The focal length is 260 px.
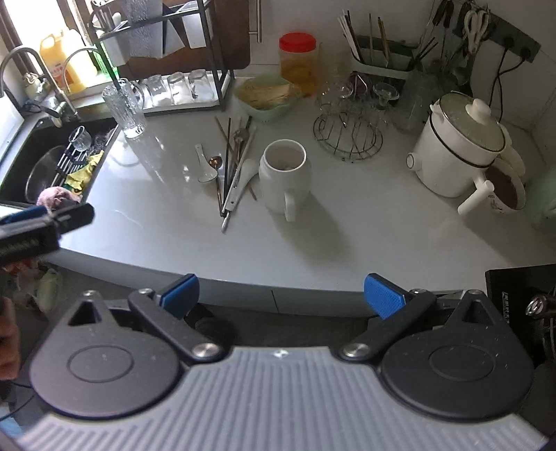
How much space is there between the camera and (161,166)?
54.9 centimetres

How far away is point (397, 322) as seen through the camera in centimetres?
6.7

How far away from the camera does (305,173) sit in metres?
0.40

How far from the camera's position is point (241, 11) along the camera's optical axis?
18.66 inches

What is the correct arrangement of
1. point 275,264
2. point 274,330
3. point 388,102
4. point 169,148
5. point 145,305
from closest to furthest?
point 145,305 < point 275,264 < point 388,102 < point 169,148 < point 274,330

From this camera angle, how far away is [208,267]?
0.44 m

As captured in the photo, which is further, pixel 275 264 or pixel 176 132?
pixel 176 132

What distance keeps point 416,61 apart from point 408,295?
0.67 metres

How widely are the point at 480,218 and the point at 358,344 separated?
2.007ft

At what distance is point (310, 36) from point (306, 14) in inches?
2.59

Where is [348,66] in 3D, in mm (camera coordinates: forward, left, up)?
(543, -166, 359)

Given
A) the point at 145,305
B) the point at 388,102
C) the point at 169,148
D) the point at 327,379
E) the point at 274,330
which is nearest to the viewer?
the point at 327,379

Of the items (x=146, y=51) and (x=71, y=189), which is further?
(x=71, y=189)

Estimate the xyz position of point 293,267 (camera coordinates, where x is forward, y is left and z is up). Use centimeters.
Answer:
(43.9, -2.1, -9.6)

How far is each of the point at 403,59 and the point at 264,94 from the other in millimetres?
376

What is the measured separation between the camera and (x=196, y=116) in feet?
2.04

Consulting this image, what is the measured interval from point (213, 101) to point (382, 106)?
0.42 metres

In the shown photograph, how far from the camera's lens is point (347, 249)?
453 mm

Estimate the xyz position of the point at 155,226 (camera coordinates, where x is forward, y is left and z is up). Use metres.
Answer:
(0.478, 0.257, -0.029)

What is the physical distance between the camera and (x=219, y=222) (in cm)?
48.1

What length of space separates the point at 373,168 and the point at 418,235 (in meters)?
0.18

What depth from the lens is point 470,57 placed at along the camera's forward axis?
0.41m

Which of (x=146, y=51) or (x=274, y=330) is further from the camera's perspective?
(x=274, y=330)
